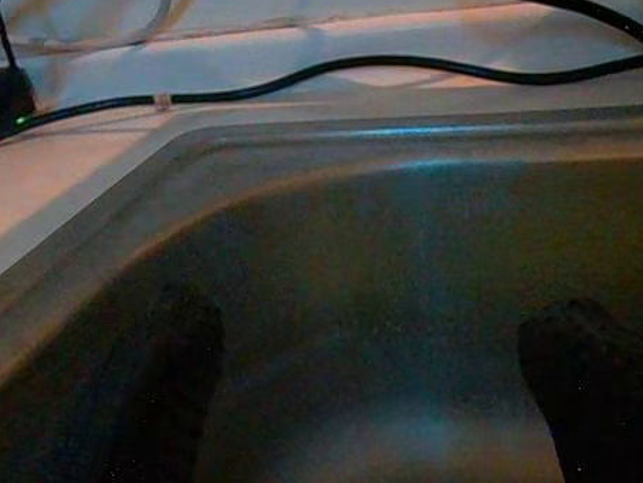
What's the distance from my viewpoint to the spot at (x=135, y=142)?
12.5 in
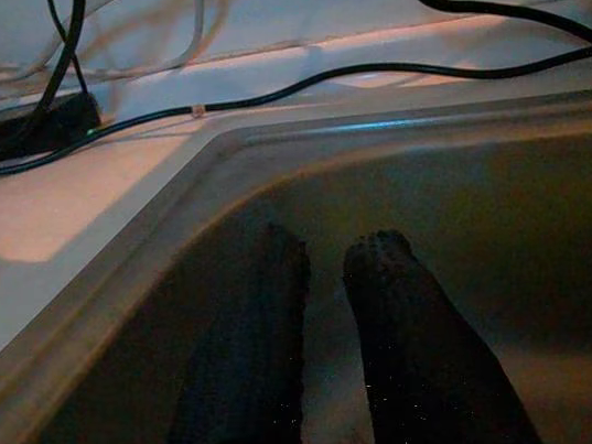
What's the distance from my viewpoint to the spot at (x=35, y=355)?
5.9 in
